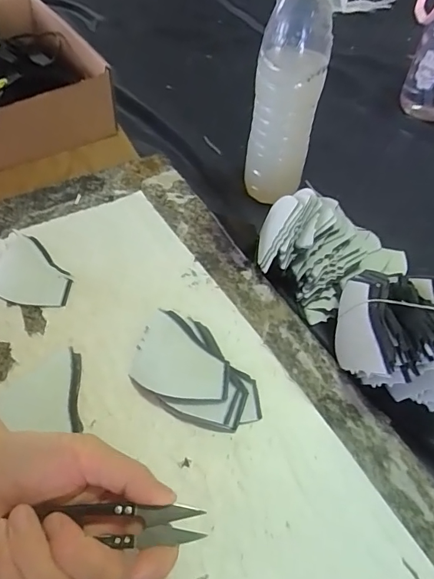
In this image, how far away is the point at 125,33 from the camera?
864 mm

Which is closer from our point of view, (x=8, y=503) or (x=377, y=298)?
(x=8, y=503)

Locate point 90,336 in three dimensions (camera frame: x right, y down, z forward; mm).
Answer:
(-107, 41, 362)

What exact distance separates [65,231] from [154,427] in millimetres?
224

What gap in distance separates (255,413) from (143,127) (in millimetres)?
441

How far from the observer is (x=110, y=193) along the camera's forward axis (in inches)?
18.85

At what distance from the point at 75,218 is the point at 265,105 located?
0.717 feet

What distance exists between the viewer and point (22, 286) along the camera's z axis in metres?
0.384

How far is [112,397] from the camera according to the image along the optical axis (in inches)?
12.94

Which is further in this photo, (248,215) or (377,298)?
(248,215)

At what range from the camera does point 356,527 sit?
0.917 feet

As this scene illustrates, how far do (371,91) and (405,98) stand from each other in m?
0.051

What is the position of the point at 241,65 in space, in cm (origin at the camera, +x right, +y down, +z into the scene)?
(3.7, -37.0, 77.9)

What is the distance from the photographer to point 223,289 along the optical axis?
0.404 m

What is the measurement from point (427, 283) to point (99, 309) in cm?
27.0

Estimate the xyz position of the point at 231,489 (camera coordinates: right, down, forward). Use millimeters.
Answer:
(9, 137, 291)

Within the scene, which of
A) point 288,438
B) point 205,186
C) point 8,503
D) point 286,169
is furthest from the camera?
point 205,186

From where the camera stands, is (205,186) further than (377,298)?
Yes

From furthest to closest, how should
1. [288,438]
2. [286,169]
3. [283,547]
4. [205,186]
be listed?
[205,186] > [286,169] > [288,438] > [283,547]

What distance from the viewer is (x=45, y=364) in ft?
1.112

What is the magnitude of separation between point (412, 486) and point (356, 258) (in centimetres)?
19.8

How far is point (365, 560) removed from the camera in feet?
0.874

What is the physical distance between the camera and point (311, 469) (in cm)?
30.3
